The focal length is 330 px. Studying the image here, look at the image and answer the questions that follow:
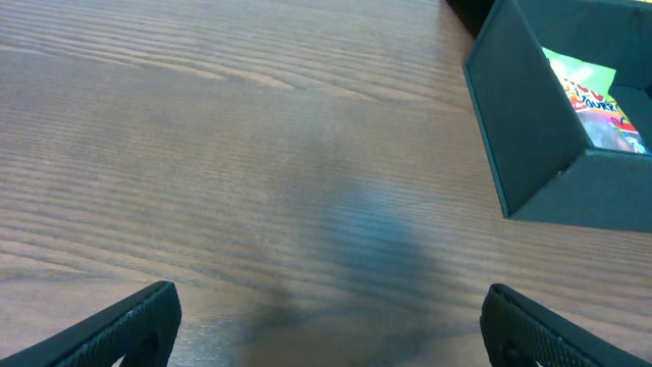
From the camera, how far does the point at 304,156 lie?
254 millimetres

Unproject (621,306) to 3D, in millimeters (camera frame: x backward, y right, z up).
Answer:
(-211, 189, -79)

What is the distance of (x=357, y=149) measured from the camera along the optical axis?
0.263m

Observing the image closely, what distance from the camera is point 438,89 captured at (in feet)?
1.035

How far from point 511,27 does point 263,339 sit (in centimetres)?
28.4

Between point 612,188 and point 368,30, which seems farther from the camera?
point 368,30

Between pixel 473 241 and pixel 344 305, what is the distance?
101 millimetres

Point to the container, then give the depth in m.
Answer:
[539,153], 0.212 m

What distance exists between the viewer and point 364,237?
22.1 cm

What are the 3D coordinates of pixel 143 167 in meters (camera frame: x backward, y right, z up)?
(-0.234, -0.132, 0.012)

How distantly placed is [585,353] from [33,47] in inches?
16.37

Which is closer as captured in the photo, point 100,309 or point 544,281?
point 100,309

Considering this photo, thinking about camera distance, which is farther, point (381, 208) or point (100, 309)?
point (381, 208)

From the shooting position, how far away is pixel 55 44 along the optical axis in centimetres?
29.7

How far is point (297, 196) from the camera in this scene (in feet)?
0.765

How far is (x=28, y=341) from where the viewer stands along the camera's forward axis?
0.169 meters

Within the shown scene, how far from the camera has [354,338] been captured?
0.607ft

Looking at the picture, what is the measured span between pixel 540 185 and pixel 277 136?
0.613ft
